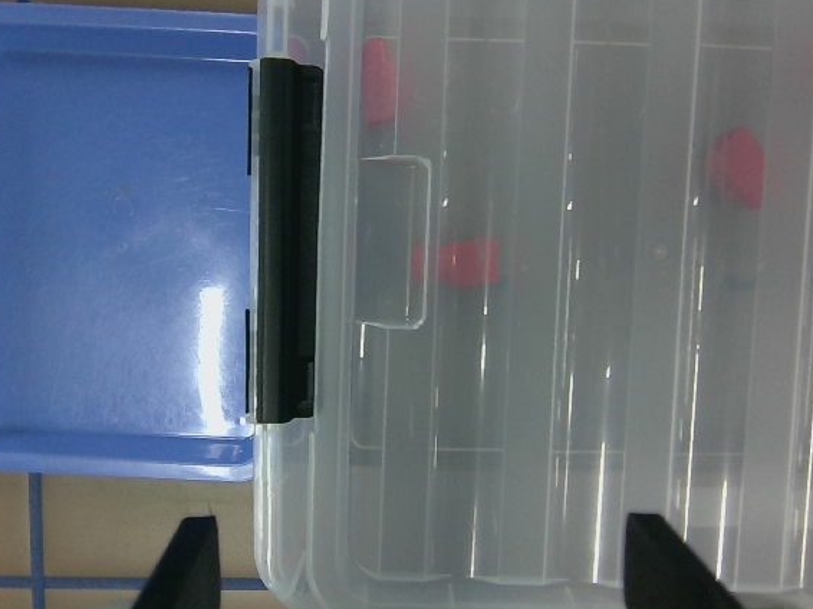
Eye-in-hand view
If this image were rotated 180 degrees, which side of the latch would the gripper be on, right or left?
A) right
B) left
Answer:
B
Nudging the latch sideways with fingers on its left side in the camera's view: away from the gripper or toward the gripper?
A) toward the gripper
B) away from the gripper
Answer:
A
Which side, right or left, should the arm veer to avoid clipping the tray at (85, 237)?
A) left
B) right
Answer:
B
